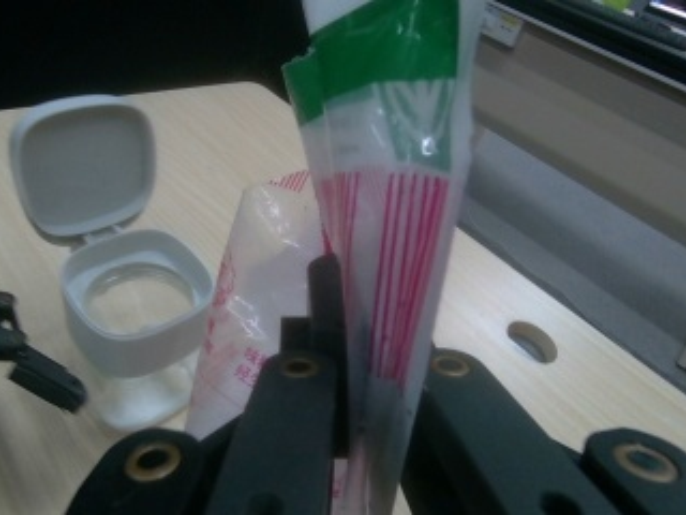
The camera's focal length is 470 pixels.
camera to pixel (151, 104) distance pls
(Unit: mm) 582 mm.
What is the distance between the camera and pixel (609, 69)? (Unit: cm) 138.5 cm.
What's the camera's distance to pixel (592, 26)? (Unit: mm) 1234 mm.
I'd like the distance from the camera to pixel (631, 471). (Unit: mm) 57 mm.
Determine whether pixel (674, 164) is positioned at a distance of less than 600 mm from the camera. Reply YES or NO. NO.
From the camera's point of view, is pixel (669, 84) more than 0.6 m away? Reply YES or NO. YES.
